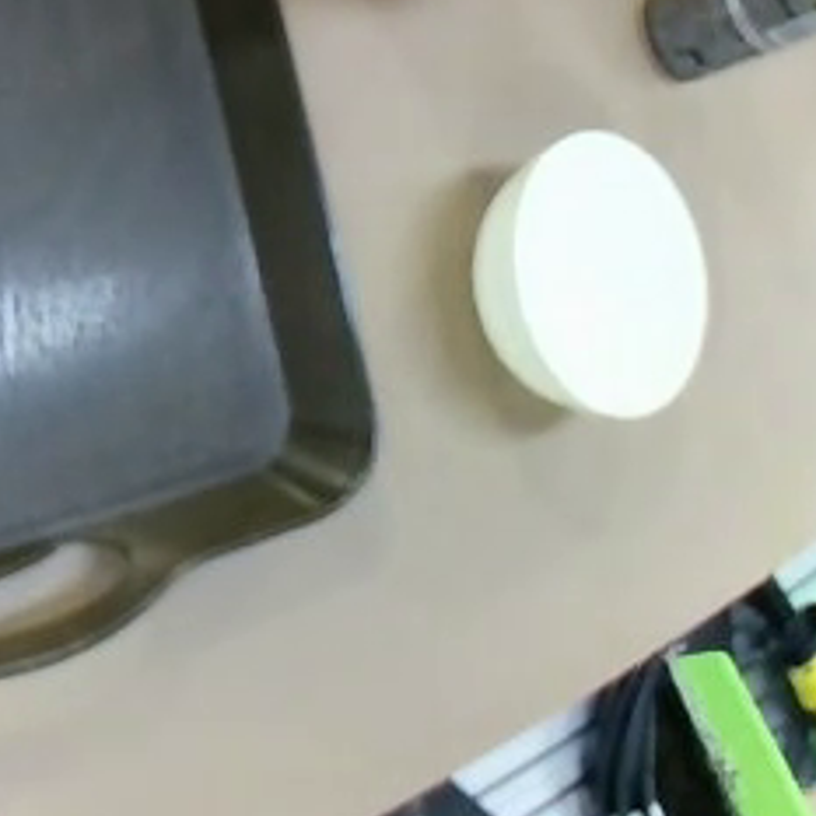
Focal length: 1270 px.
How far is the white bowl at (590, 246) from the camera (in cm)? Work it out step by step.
Physical span ≈ 11.6 cm
Edges: (590, 131), (590, 411)
Span in pixels = 411 - 131 = 280 px
Distance = focal length * physical span / span in pixels = 1270 * 11.6 / 280 = 52.6 cm
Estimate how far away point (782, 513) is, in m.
0.605
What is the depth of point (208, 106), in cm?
45.8
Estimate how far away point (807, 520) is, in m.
0.614
